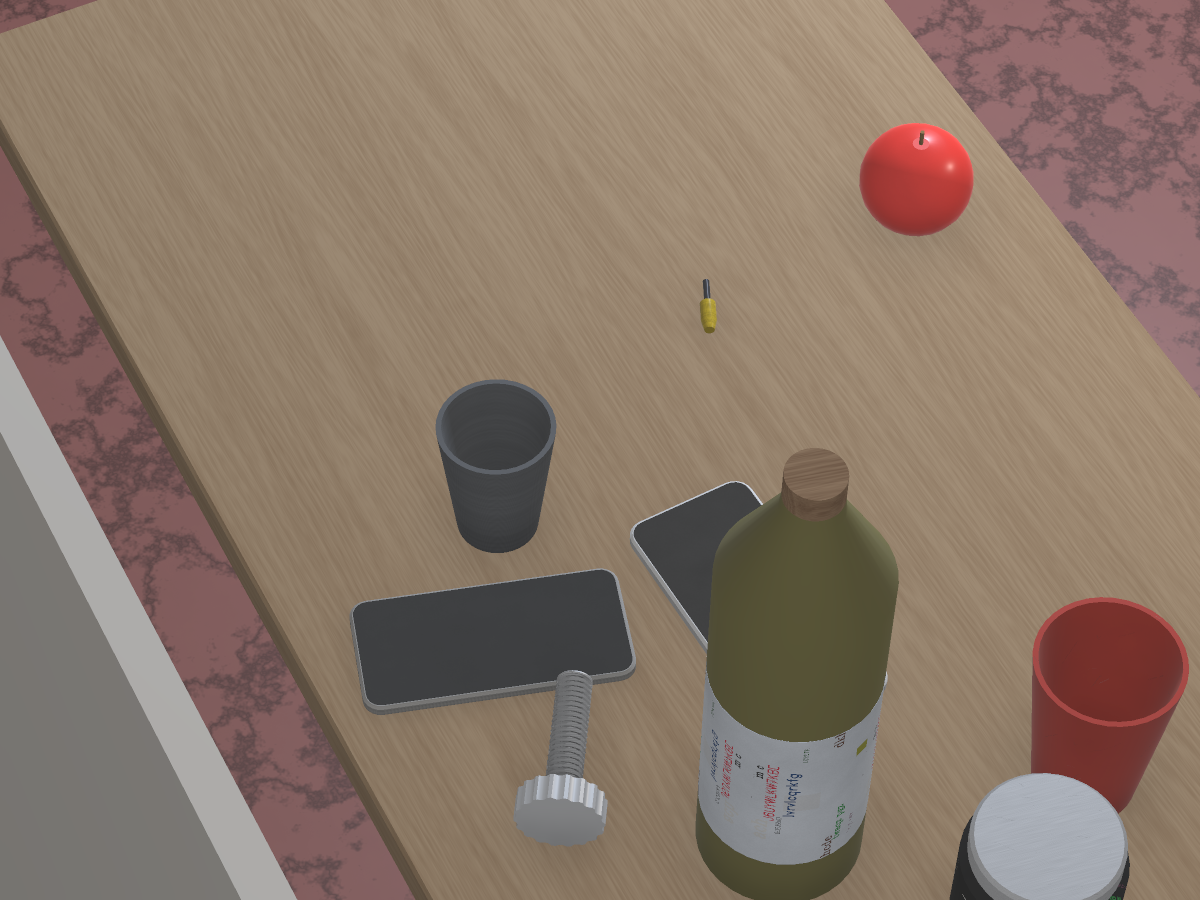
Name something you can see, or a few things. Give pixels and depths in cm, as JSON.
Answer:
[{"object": "plug", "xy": [708, 309], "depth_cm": 197.5}, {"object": "cup", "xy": [1106, 683], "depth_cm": 177.0}]

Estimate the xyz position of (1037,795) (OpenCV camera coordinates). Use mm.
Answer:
(215, 170, 1648)

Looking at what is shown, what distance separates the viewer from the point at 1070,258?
2.015 metres

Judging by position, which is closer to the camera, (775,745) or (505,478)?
(775,745)

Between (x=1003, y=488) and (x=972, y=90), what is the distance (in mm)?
1299

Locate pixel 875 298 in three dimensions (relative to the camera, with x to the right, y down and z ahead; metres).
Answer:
(0.164, -0.090, 1.994)

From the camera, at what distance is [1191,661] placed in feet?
6.030

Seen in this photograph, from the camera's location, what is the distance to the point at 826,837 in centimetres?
169.8

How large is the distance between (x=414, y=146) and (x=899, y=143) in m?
0.301

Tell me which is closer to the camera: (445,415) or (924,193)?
(445,415)

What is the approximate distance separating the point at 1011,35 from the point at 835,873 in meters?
1.607

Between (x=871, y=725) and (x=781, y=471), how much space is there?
0.977 ft

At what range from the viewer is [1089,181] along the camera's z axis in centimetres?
308.3

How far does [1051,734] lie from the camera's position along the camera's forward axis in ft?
5.629

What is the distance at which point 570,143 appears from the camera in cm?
206.8

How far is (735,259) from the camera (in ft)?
6.600

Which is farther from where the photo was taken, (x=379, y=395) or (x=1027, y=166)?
(x=1027, y=166)

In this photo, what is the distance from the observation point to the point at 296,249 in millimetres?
2012
